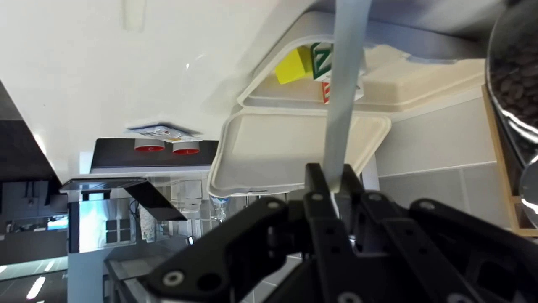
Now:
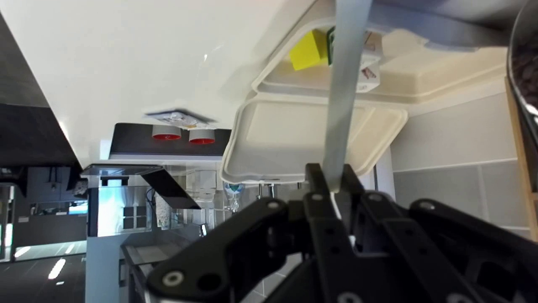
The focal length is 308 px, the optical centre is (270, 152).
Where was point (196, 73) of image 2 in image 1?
[180, 87]
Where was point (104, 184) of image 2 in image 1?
[85, 198]
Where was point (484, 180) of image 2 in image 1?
[466, 183]
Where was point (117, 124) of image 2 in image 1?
[98, 140]
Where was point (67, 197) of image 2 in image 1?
[45, 212]
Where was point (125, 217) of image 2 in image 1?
[108, 231]
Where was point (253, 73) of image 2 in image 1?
[238, 87]
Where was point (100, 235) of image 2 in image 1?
[81, 250]
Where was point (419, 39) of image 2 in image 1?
[401, 53]
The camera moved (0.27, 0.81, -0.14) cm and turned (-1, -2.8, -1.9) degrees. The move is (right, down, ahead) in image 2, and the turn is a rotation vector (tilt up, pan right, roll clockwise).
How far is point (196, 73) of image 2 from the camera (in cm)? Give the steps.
Match in image 1: (180, 87)
Lens distortion: small
Corrected for the turn = (180, 87) rotated by (1, 2.8, 1.9) degrees = (198, 80)
Parallax in y = 80 - 73 = 7 px, too small to triangulate
Depth ≈ 33.8 cm
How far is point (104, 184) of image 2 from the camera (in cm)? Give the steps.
Match in image 1: (85, 198)
Lens distortion: small
Corrected for the turn = (85, 198) rotated by (1, 2.8, 1.9) degrees = (104, 186)
Parallax in y = 186 - 184 = 2 px, too small to triangulate
Depth ≈ 177.8 cm
